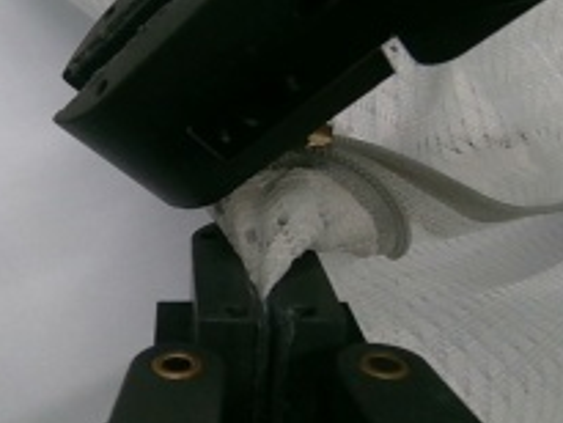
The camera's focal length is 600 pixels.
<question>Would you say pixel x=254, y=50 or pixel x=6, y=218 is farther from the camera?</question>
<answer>pixel x=6, y=218</answer>
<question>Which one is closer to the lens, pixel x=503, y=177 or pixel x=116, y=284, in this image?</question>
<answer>pixel x=116, y=284</answer>
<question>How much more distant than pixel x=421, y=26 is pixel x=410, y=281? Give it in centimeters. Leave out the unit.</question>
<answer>10.3</answer>
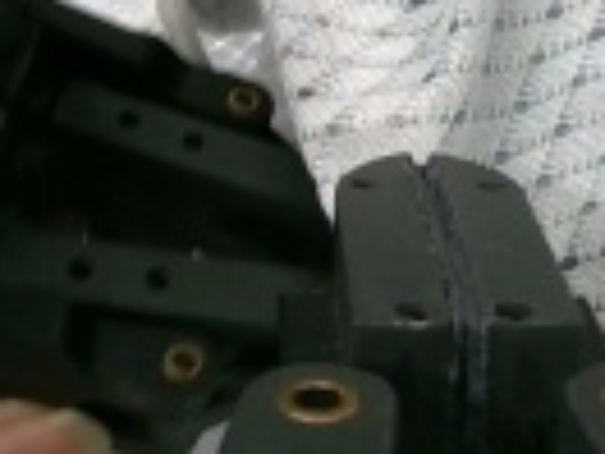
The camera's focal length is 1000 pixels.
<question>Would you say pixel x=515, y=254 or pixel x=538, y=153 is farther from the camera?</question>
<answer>pixel x=538, y=153</answer>
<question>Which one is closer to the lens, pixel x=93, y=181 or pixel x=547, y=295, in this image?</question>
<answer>pixel x=547, y=295</answer>
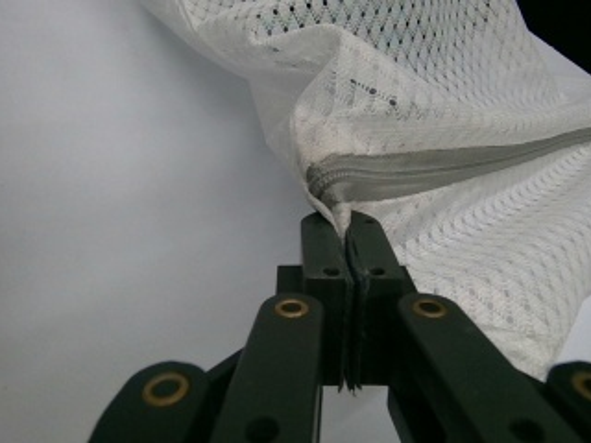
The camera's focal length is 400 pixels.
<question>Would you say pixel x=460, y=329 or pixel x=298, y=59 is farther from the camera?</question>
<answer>pixel x=298, y=59</answer>
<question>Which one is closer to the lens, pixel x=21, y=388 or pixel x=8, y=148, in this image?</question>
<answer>pixel x=21, y=388</answer>
